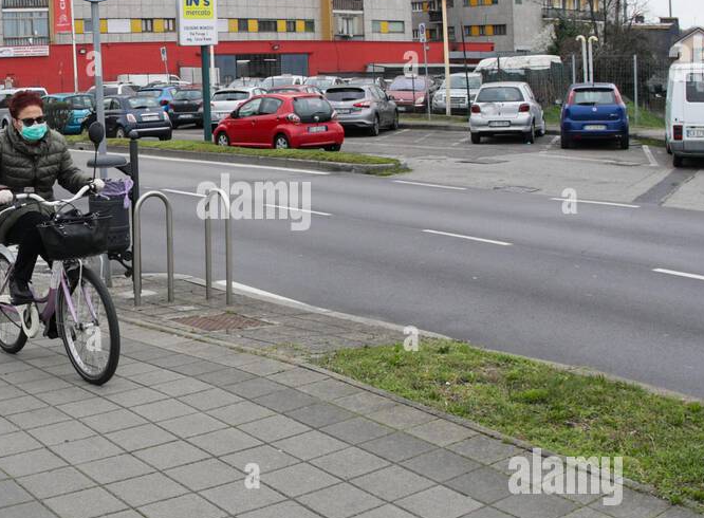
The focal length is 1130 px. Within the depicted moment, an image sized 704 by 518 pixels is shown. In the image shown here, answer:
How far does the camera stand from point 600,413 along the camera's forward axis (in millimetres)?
5732

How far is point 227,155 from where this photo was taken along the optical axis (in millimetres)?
25259

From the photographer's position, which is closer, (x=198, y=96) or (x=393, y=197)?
(x=393, y=197)

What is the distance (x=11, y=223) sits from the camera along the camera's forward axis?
684cm

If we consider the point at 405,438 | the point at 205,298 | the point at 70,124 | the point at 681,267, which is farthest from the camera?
the point at 70,124

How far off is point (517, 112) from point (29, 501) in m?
25.8

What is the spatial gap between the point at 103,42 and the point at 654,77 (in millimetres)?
34969

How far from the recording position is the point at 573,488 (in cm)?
476

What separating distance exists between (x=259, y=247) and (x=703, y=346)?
5912 mm

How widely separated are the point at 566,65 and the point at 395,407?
4825cm

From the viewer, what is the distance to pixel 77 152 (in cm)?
2842

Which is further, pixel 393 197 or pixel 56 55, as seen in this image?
pixel 56 55

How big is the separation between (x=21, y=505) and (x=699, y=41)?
42341 mm

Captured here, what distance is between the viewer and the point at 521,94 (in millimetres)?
29717

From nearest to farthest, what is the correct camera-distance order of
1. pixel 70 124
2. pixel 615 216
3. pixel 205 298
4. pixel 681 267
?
pixel 205 298 → pixel 681 267 → pixel 615 216 → pixel 70 124

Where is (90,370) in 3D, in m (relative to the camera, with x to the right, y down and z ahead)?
(-1.52, 0.65, 6.48)

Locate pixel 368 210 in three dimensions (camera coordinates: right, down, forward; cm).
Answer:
(22, -68, 1598)

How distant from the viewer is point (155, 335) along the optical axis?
7735 millimetres

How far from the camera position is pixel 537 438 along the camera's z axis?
535 cm

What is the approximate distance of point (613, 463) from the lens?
4.98 m

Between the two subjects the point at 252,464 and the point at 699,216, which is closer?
the point at 252,464

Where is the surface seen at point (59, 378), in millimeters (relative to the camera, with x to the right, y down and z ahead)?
(-1752, 720, 6655)

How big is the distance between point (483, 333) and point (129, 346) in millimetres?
2697
